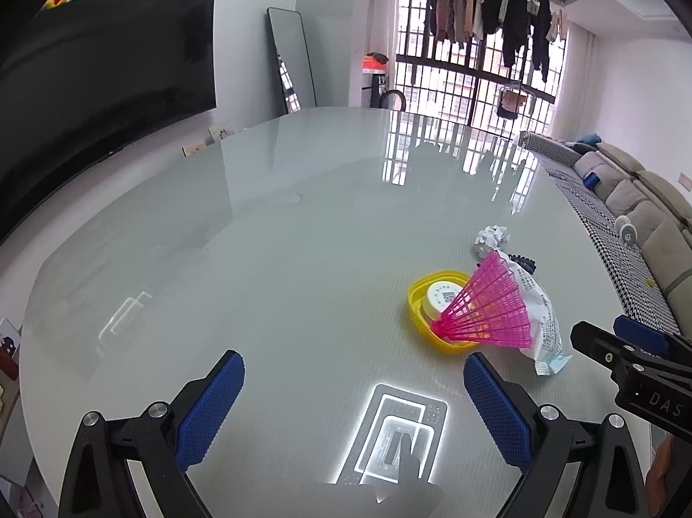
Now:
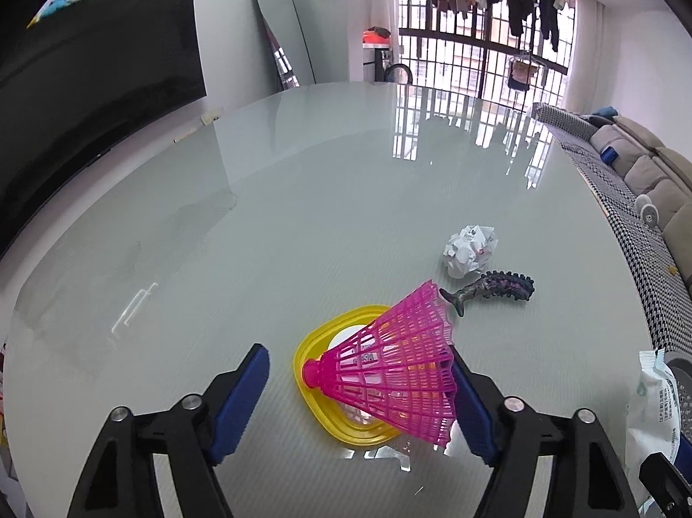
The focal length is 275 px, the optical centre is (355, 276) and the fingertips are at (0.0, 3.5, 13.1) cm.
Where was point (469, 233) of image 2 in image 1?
[491, 229]
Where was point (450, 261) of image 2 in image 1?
[481, 247]
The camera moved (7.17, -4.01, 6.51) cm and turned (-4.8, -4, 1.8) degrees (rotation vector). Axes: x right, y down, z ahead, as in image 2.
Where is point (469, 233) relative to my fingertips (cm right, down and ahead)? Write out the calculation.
Same point in image 1: (491, 229)
Lens distortion: too large to triangulate
Estimated depth ≈ 19.2 cm
Right of the camera ≈ 8.5 cm
Down from the camera ≈ -3.3 cm
From the fingertips = (right, down, depth) − fingertips = (8.5, -3.3, 19.2) − (0.0, 3.5, 13.1) = (8.5, -6.8, 6.1) cm
Is that point where the fingertips would close? no
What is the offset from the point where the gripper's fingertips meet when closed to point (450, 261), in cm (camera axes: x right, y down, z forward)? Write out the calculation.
Same point in image 1: (481, 247)
Lens distortion: too large to triangulate
Estimated depth ≈ 18.8 cm
Right of the camera ≈ 6.8 cm
Down from the camera ≈ -1.1 cm
From the fingertips = (right, down, depth) − fingertips = (6.8, -1.1, 18.8) − (0.0, 3.5, 13.1) = (6.8, -4.6, 5.7) cm
Is that point where the fingertips would close? no
